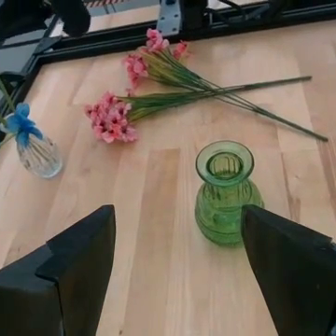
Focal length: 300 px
Operator: left or right to line up w/ the green vase located at 225,190?
Robot: Right.
